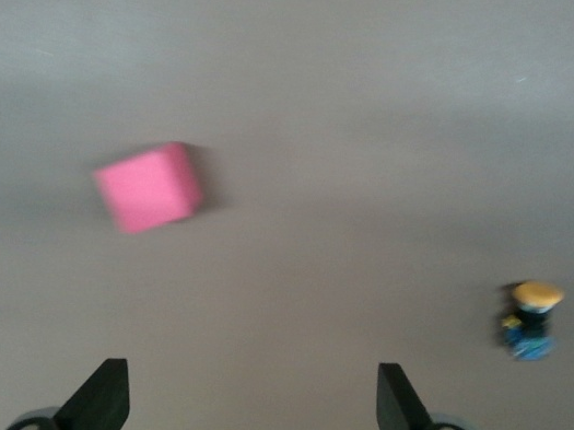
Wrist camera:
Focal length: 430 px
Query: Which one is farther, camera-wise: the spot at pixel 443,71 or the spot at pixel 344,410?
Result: spot at pixel 344,410
